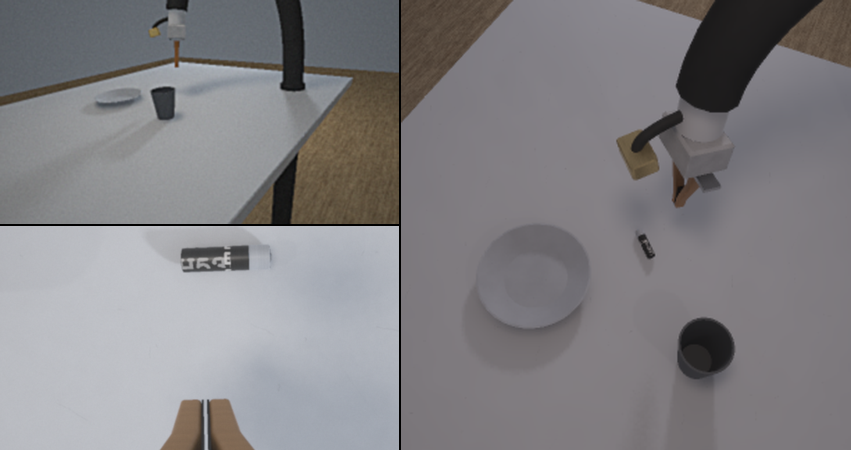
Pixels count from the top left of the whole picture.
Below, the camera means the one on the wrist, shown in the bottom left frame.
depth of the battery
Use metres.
0.200
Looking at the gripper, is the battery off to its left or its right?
right
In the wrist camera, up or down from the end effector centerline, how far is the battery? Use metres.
up 0.034
